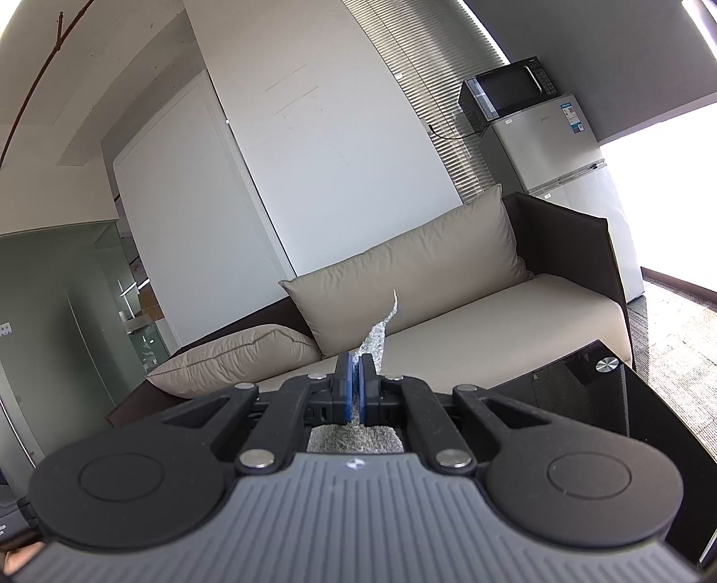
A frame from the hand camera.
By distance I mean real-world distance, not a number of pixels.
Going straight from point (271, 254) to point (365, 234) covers 1.6 feet.
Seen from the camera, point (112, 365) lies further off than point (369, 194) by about 3.3 feet.
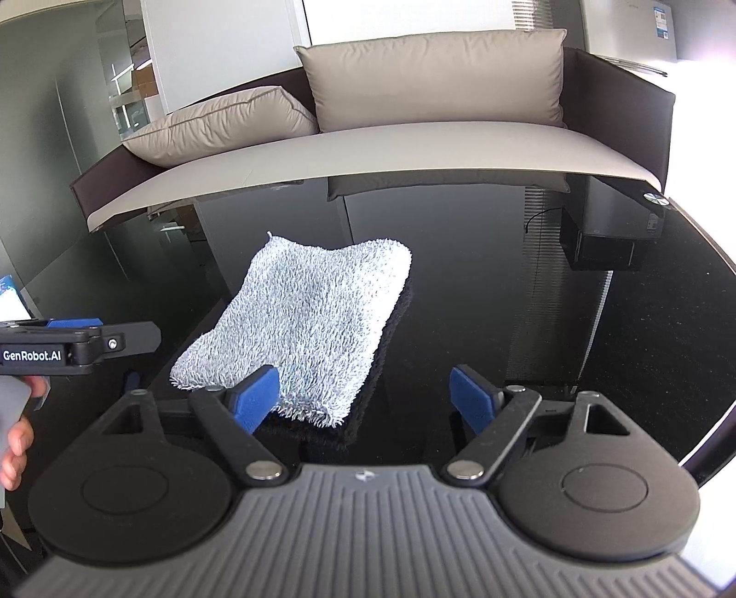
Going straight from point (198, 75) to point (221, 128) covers 2.1 feet.
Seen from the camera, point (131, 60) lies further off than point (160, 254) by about 5.7 feet.
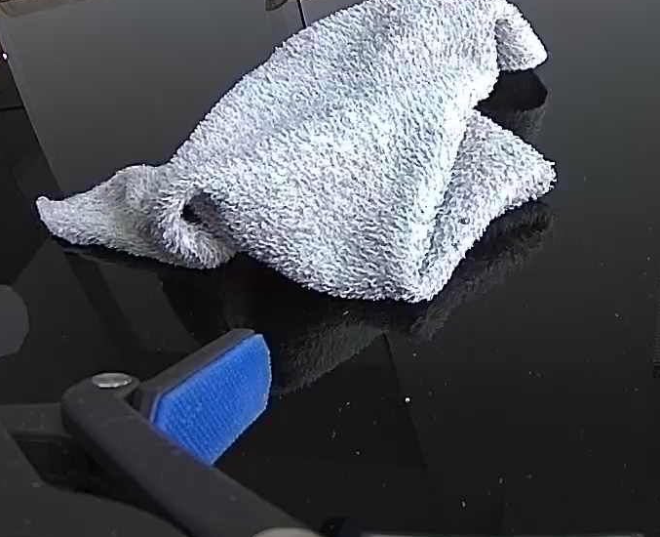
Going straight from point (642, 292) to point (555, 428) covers 0.2 feet.
